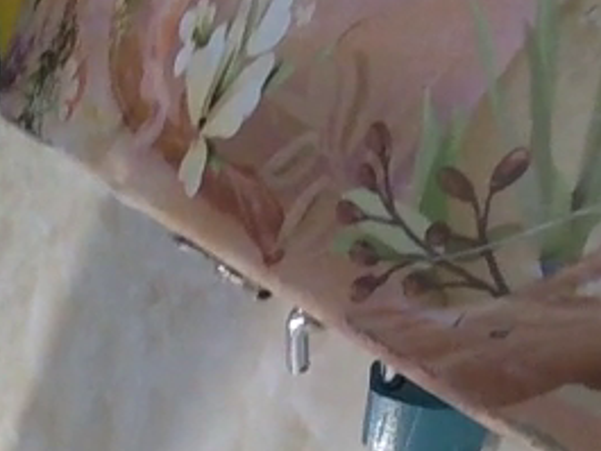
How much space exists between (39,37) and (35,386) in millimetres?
234

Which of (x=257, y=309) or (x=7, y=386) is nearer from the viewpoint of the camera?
(x=257, y=309)

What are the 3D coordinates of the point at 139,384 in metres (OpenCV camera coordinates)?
(-0.058, 0.057, 0.319)

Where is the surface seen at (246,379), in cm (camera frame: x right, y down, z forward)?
(-1.6, 4.6, 26.3)

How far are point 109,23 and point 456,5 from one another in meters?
0.099

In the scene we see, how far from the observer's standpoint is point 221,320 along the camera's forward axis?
282 mm

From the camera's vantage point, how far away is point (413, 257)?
0.295 ft

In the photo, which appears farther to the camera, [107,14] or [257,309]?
[257,309]

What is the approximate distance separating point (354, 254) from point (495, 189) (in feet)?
0.066

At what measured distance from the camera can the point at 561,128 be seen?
7.8 cm

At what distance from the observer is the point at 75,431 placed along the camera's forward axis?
35.4 centimetres

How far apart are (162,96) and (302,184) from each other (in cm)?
4.8

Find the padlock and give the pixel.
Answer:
(422, 427)

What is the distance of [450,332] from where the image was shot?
84mm

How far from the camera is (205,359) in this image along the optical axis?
28.5cm

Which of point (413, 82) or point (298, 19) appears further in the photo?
point (298, 19)

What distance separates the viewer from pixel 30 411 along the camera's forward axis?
0.401 metres

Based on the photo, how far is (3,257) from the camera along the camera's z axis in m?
0.485
